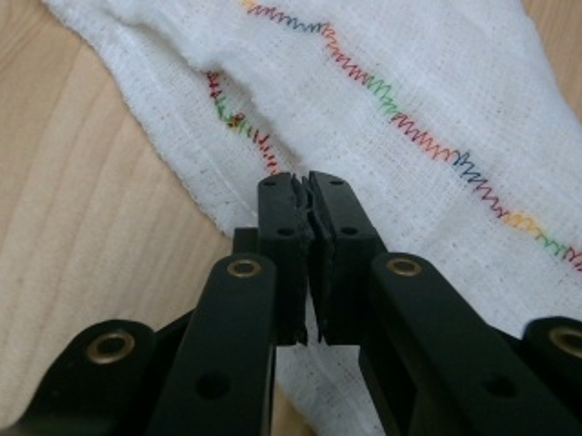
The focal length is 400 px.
Q: Depth to the surface at <106, 264>, please. Measure in cm. No need to be exact.
A: 11
Q: depth from camera for the surface at <20, 140>
Measure in cm. No need to be exact.
A: 12
Q: At what distance from the camera does the cloth near <435, 93> appear? Measure in cm. No need to be exact.
A: 13
Q: Nearer to camera: the surface at <451, 393>, or the surface at <255, 273>?
A: surface at <451, 393>
Q: Which object has the greater depth, the surface at <448, 191> or the surface at <393, 342>?
A: surface at <448, 191>
Q: how far away is the surface at <251, 153> from the camera in this shot
Measure in cm. No need to be exact.
A: 12
